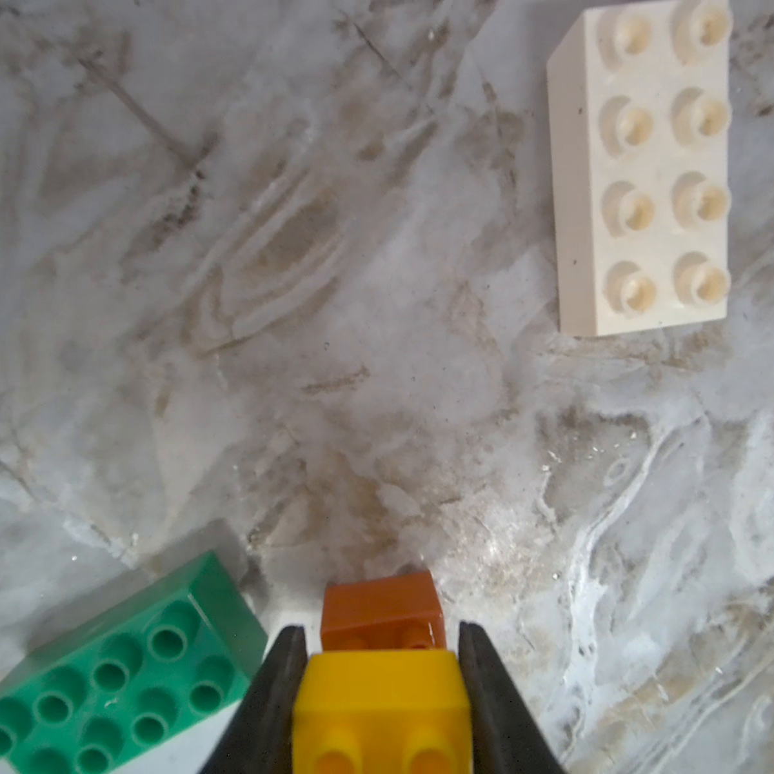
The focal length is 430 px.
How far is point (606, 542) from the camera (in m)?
0.131
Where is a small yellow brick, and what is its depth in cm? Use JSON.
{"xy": [380, 711], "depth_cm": 7.2}
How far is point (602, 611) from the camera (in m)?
0.134
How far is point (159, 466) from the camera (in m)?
0.120
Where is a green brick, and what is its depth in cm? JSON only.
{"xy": [161, 662], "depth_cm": 10.8}
